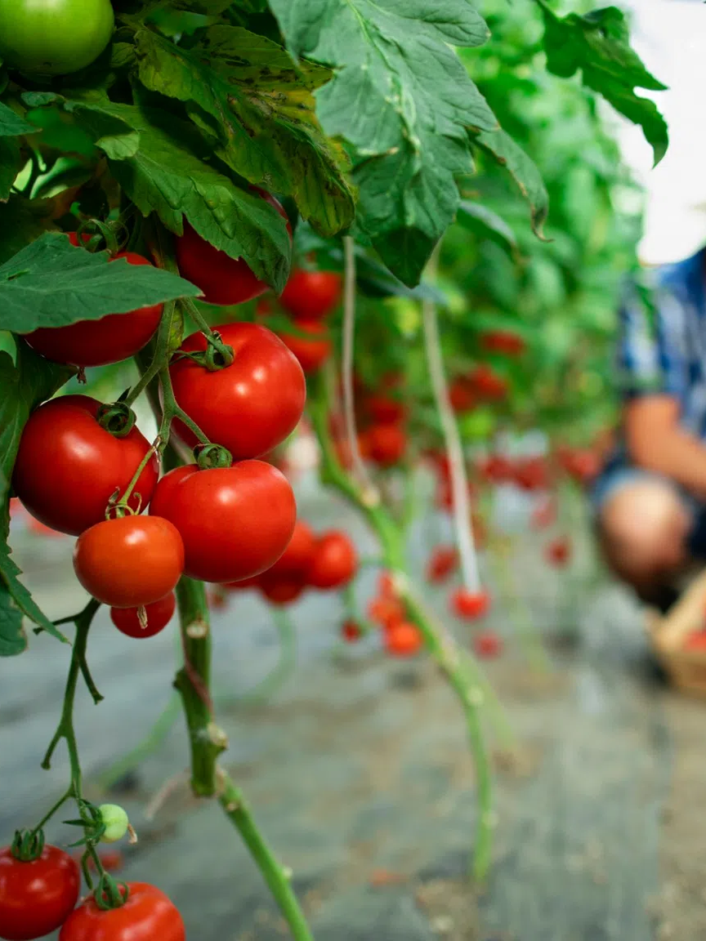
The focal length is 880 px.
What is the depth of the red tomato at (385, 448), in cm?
164.9
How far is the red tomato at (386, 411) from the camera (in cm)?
165.9
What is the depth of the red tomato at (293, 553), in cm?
110.1
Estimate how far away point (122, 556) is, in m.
0.398
